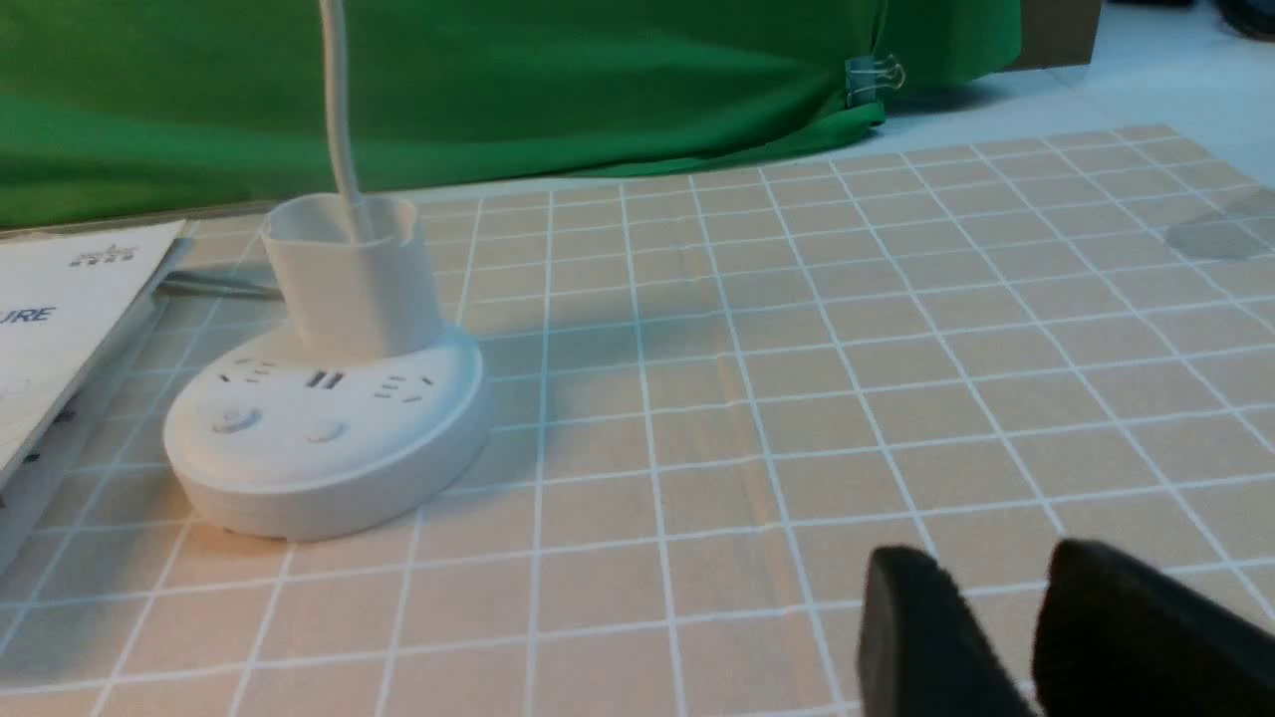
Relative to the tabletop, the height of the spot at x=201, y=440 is 3.2 cm.
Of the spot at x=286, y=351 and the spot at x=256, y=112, the spot at x=286, y=351 is lower.
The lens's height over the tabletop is 24.6 cm.
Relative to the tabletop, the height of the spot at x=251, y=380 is 3.1 cm.
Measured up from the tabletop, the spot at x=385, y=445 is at 3.0 cm.
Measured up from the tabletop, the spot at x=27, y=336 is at 4.2 cm.
